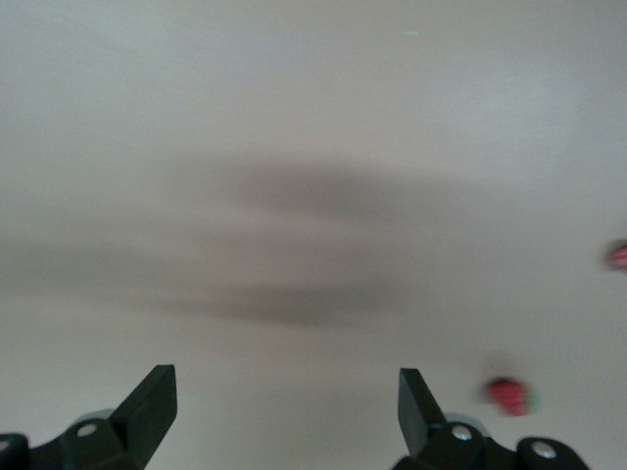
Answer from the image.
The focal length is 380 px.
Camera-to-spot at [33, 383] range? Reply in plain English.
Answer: That's 28 cm.
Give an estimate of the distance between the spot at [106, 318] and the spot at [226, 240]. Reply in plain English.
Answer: Just about 10 cm.
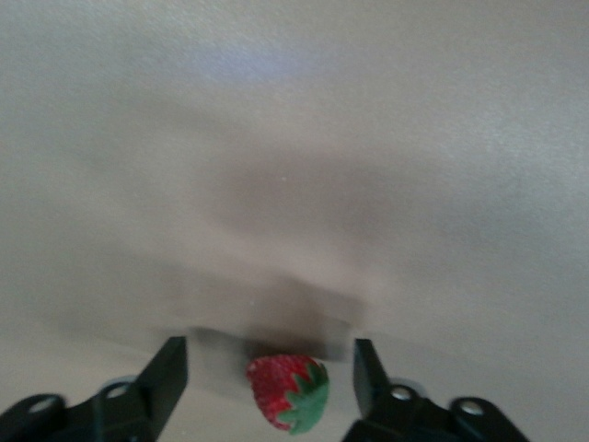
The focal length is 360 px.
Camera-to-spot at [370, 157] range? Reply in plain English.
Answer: That's 13 cm.
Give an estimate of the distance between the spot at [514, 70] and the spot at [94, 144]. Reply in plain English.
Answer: Just about 15 cm.
